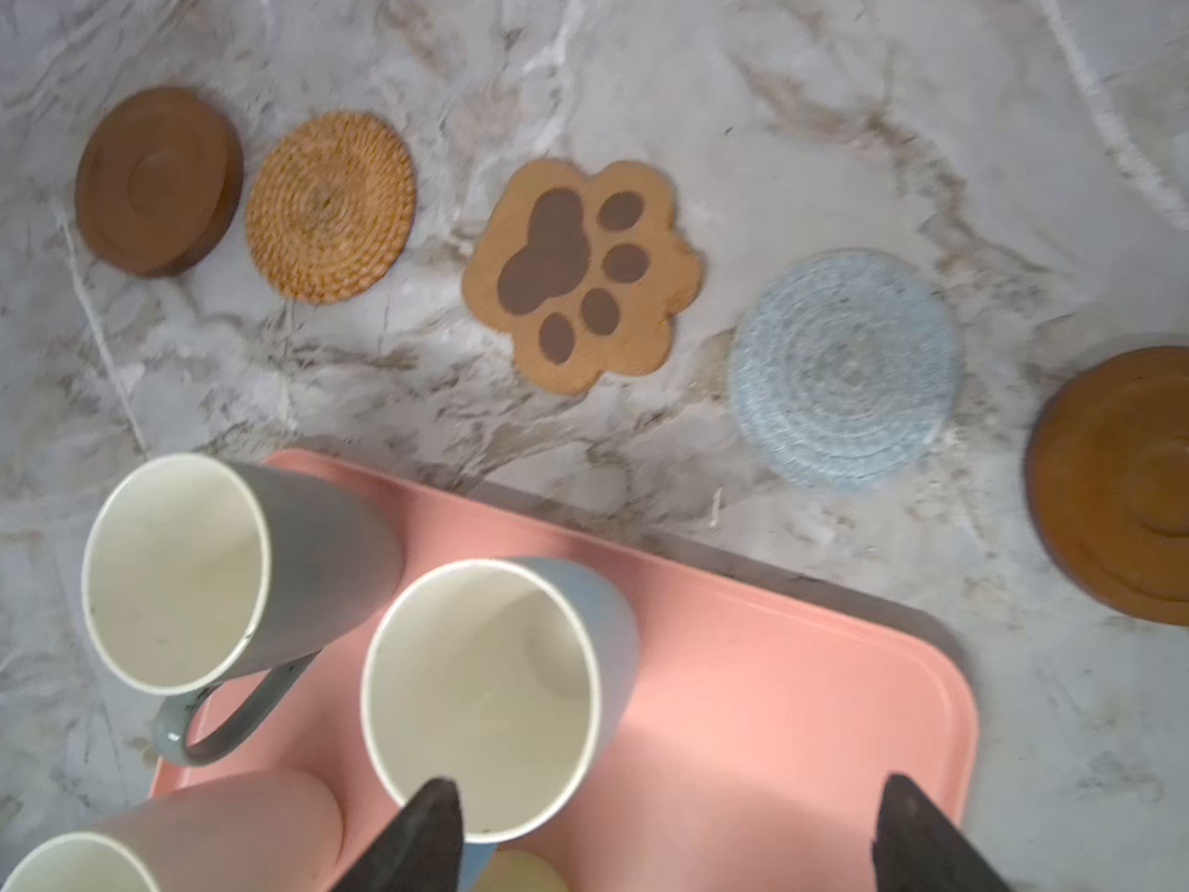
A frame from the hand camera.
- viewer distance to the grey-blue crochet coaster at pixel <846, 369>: 28.2 centimetres
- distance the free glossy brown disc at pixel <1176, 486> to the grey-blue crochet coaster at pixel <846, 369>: 14.2 centimetres
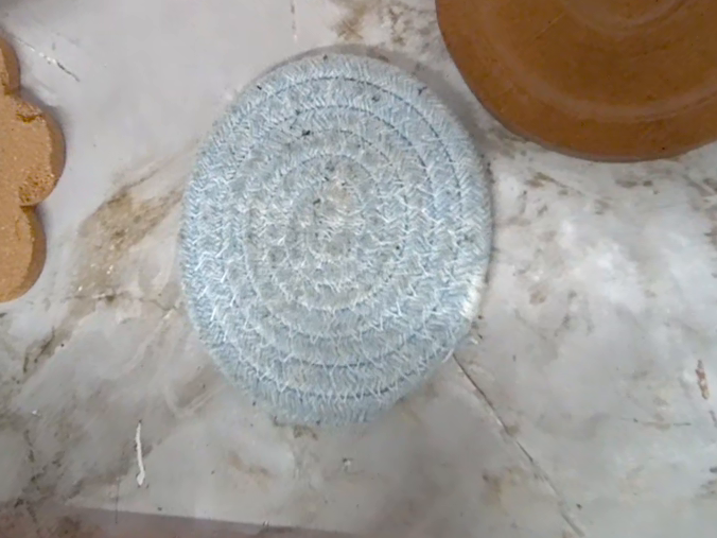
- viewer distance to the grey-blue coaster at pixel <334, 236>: 22.2 centimetres
